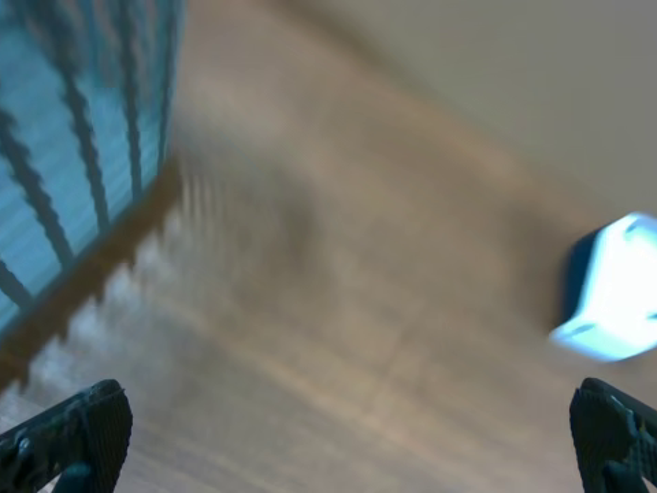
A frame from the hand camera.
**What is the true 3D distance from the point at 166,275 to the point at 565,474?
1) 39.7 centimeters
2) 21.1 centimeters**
1

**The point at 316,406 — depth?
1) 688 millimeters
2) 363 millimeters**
2

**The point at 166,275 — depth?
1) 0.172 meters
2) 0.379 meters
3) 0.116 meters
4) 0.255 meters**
2

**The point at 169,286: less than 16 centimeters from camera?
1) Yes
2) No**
2

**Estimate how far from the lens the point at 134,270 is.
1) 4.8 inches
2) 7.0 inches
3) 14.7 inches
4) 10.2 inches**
3

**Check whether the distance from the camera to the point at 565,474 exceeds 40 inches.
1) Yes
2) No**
2

